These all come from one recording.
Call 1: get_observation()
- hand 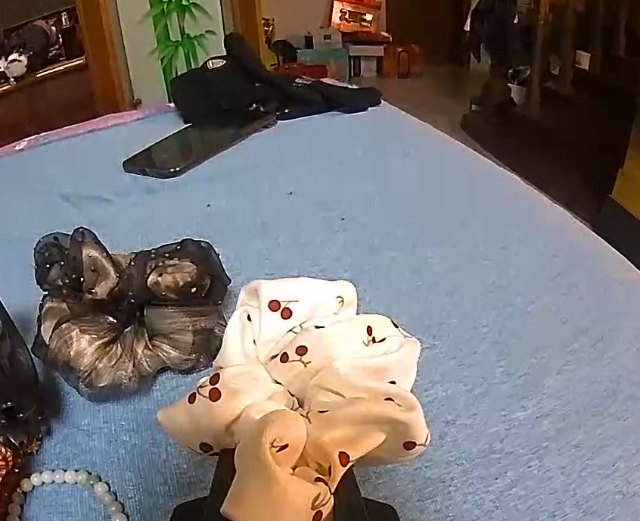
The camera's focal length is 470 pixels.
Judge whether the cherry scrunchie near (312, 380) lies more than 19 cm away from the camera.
No
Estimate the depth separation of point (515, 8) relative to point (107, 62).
About 153.0 cm
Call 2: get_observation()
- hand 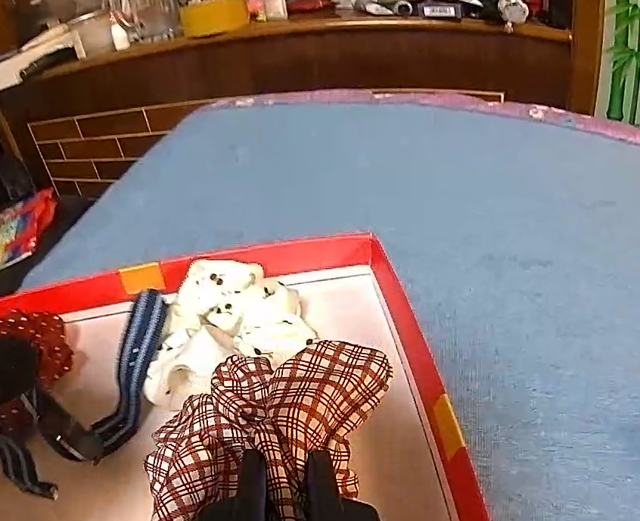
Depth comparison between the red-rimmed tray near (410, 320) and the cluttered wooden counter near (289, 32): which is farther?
The cluttered wooden counter
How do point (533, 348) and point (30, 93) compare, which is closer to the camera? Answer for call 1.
Point (533, 348)
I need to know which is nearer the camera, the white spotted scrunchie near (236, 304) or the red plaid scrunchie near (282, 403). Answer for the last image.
The red plaid scrunchie
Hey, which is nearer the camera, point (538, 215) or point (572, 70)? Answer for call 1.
Point (538, 215)
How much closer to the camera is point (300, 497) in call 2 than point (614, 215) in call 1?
153.9 cm
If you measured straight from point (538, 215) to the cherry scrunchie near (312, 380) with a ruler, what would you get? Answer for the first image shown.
About 27.6 cm
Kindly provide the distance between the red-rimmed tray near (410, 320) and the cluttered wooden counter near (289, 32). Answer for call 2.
About 56.6 cm
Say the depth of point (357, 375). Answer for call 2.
About 13.0 cm
